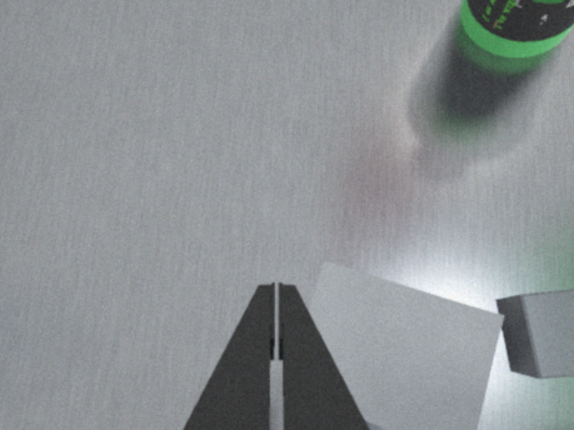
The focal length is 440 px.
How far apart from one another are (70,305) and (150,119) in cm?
13.2

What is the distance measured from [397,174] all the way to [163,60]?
17.8 centimetres

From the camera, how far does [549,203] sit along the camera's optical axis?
248 mm

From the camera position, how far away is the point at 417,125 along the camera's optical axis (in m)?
0.270

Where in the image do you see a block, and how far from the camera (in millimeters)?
[408, 355], 202 millimeters

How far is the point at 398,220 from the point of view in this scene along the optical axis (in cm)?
25.7

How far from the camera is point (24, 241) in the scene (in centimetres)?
28.6

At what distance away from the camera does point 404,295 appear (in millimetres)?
209

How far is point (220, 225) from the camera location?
10.67 inches

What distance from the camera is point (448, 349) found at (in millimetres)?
201

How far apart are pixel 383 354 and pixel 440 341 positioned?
0.088ft

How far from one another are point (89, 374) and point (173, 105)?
0.179 meters

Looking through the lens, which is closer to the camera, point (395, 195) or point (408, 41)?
point (395, 195)

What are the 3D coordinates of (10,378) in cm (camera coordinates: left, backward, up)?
(17.0, -26.4, -10.1)

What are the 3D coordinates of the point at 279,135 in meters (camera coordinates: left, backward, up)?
(0.005, -0.281, 0.050)

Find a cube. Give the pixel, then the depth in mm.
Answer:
(562,334), 197 mm

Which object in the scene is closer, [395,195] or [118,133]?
[395,195]

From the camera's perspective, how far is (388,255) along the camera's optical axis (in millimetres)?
253
